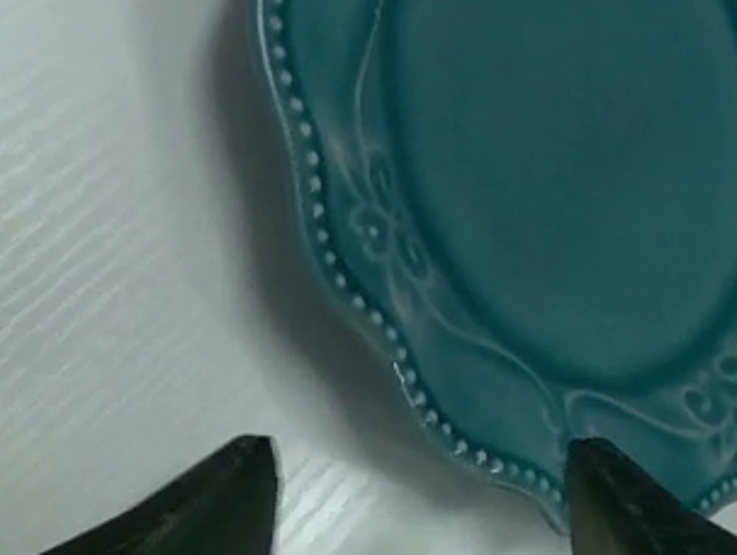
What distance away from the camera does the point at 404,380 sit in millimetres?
172

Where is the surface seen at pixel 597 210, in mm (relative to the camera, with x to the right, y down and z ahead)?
(56, -16, 231)

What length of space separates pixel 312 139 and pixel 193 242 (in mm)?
29

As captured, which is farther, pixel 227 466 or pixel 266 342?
pixel 266 342

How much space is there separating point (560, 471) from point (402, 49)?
0.09m

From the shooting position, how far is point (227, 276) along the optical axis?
0.586ft

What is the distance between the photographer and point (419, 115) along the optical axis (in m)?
0.20

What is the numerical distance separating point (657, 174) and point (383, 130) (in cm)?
9.1

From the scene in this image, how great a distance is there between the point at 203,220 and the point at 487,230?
0.06 m

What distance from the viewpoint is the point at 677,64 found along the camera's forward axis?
0.827ft

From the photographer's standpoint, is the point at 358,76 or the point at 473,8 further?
the point at 473,8

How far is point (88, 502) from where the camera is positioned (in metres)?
0.16

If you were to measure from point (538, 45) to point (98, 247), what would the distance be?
11.4 cm

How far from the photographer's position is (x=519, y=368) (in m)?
0.20

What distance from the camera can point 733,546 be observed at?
0.301 feet

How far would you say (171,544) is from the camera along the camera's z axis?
0.327ft

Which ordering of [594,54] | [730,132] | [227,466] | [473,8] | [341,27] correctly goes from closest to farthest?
[227,466], [341,27], [473,8], [594,54], [730,132]

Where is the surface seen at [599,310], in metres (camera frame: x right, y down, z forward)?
(0.056, 0.008, 0.227)

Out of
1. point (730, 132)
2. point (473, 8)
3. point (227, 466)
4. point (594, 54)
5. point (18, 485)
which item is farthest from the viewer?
point (730, 132)

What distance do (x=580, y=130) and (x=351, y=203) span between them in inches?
3.22

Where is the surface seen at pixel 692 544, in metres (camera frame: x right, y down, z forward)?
(0.033, 0.027, 0.092)

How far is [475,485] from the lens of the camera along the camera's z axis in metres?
0.21

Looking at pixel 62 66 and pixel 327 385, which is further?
pixel 327 385
